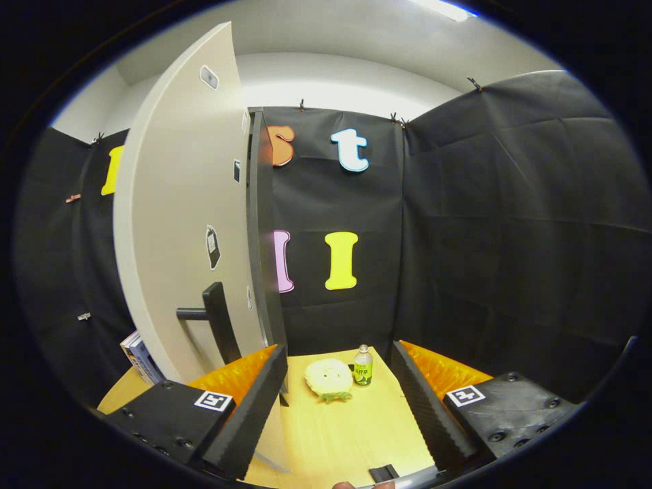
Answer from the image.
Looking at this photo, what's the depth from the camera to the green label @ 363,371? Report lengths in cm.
60.7 centimetres.
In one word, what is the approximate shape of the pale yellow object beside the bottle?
Round
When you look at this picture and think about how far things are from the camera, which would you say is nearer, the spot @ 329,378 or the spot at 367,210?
The spot @ 329,378.
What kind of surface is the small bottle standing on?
The bottle is standing on a light, wood-coloured surface.
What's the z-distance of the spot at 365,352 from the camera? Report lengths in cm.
61.5 centimetres.
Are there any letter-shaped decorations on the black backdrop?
Yes, several colourful letter-shaped decorations are attached to the black backdrop.
